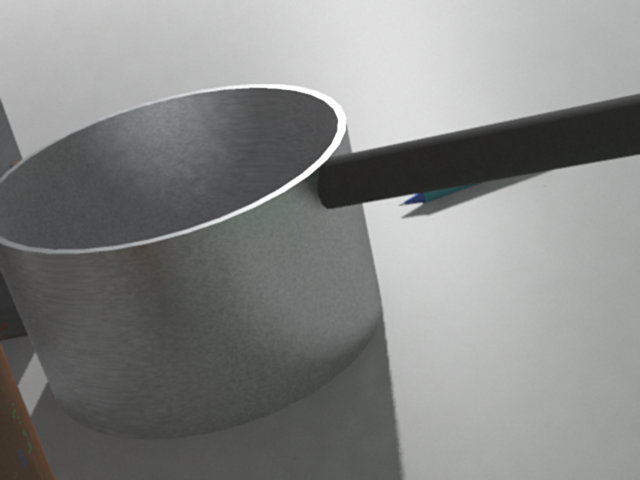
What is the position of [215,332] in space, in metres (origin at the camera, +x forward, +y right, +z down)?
(0.497, -0.043, 0.038)

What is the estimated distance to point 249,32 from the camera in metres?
1.032

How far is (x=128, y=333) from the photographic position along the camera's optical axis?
1.629 feet

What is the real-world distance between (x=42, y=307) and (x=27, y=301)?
1.1 centimetres

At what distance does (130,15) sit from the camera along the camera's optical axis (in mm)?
1171

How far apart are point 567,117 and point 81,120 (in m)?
0.555

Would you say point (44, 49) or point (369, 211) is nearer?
point (369, 211)

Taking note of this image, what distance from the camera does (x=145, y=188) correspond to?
0.639 meters

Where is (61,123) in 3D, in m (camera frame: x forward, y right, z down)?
(0.930, -0.198, -0.089)

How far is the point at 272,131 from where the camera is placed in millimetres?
618

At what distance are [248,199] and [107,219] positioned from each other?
0.245ft

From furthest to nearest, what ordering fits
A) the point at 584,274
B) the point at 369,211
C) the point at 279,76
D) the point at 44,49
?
the point at 44,49, the point at 279,76, the point at 369,211, the point at 584,274

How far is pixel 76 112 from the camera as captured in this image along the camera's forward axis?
0.945 meters

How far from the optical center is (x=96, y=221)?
62.8 cm

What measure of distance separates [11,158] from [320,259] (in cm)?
20.7

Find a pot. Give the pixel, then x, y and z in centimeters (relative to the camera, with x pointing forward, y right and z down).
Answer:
(246, 272), at (49.1, -3.0, 1.3)

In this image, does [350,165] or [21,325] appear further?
[21,325]

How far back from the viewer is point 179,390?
50.8 centimetres
